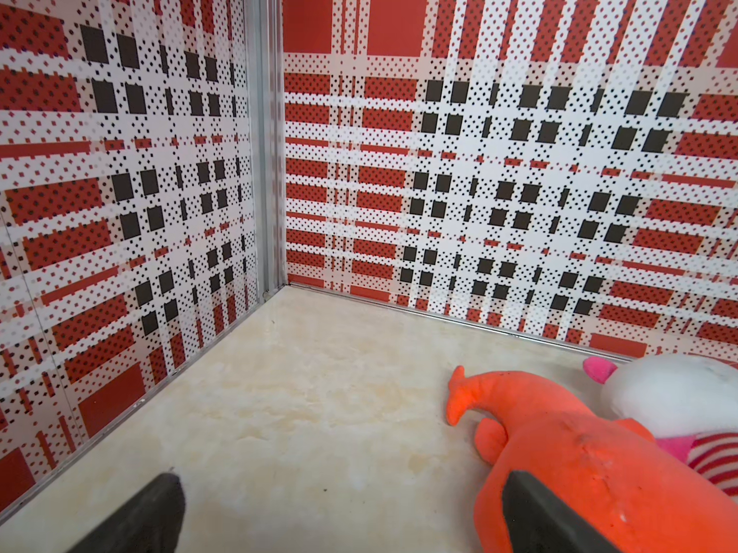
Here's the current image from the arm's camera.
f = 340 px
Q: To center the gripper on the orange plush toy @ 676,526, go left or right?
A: That's right.
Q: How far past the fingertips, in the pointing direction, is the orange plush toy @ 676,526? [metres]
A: Approximately 0.025 metres.
